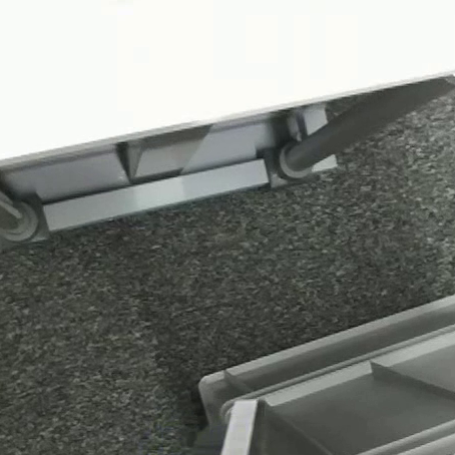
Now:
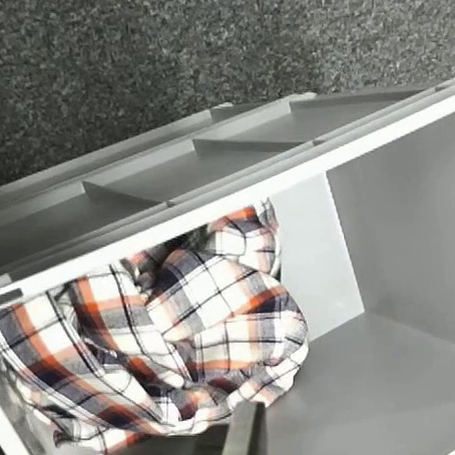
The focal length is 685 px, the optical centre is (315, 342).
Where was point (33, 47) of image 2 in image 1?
[319, 235]
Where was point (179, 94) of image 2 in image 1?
[437, 278]
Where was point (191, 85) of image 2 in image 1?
[449, 270]
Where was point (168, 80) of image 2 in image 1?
[429, 265]
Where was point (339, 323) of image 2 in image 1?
out of view
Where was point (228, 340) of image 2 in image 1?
out of view
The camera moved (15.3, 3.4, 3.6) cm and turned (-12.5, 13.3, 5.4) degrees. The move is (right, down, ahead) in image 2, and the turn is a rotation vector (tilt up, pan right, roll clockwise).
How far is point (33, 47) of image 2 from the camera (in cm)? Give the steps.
Same point in image 1: (319, 235)
Lens distortion: small
Corrected for the turn = (319, 235) rotated by (12.5, -13.3, -5.4) degrees = (133, 76)
Disparity in x = 133 - 33 = 100 px
Pixels from centre = 133 - 315 = -182 px
Depth = (focal length · move right - pixels from centre · move ahead) / disparity = (685 · 15.3 - (-182) · 3.6) / 100 = (10480.5 - (-655.2)) / 100 = 11135.7 / 100 = 111.4 cm
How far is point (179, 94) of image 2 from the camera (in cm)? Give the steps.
Same point in image 1: (437, 278)
Lens distortion: small
Corrected for the turn = (437, 278) rotated by (12.5, -13.3, -5.4) degrees = (264, 119)
Disparity in x = 264 - 179 = 85 px
Pixels from centre = 264 - 315 = -51 px
Depth = (focal length · move right - pixels from centre · move ahead) / disparity = (685 · 15.3 - (-51) · 3.6) / 85 = (10480.5 - (-183.6)) / 85 = 10664.1 / 85 = 125.5 cm
